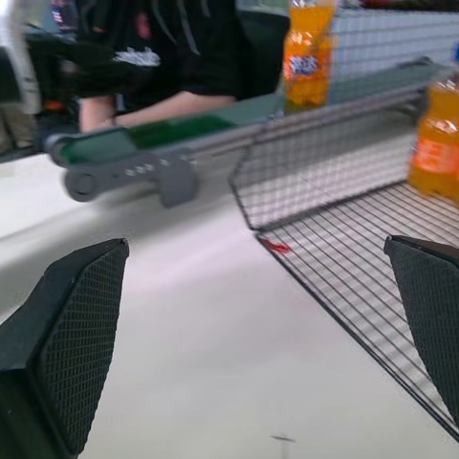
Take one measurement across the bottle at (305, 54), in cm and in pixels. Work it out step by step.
True span ≈ 6.0 cm
Opposite edges: (283, 53), (329, 57)
Apparent span = √((329 - 283)² + (57 - 53)²) = 46 px
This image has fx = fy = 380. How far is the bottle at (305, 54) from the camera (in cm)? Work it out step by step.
Depth = focal length · true span / apparent span = 380 · 6.0 / 46 = 49.6 cm
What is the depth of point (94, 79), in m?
0.344
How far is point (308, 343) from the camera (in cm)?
27.7
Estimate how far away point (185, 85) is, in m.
0.839
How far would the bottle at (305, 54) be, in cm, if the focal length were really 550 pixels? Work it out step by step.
Depth = focal length · true span / apparent span = 550 · 6.0 / 46 = 71.7 cm
